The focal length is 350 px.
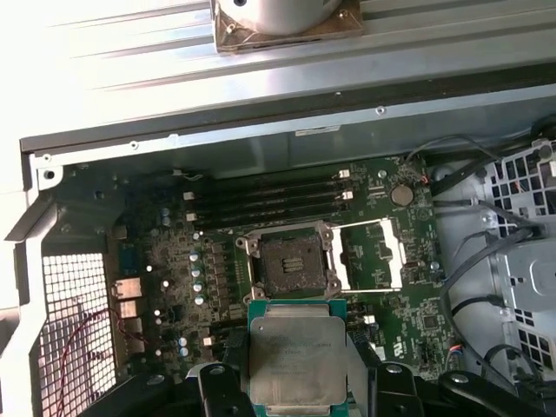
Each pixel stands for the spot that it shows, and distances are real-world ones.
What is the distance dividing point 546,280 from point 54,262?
349 mm

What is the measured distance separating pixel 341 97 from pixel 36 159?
0.574 feet

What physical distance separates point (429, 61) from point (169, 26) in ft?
0.931

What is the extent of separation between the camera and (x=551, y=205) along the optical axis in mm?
268

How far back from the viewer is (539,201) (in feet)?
0.916

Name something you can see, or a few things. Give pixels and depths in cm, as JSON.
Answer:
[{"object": "cpu cover", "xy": [369, 254], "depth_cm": 33.1}]

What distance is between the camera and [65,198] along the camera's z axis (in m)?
0.216

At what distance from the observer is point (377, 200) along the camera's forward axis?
1.098 feet

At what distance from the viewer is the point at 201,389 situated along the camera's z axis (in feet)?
0.316

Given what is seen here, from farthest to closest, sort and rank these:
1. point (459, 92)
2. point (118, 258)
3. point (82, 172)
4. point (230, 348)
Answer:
point (118, 258)
point (82, 172)
point (459, 92)
point (230, 348)

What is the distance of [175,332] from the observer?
1.073ft

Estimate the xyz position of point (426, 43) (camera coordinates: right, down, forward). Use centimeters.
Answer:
(16.3, -18.2, 36.8)

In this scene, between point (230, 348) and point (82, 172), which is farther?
point (82, 172)

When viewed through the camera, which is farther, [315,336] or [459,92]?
[459,92]

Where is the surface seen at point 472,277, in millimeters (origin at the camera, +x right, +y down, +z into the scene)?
(194, 64, 338)

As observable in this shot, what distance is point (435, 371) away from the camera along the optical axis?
32.1 cm

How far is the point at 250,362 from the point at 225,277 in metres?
0.176

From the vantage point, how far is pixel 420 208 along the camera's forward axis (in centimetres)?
33.3
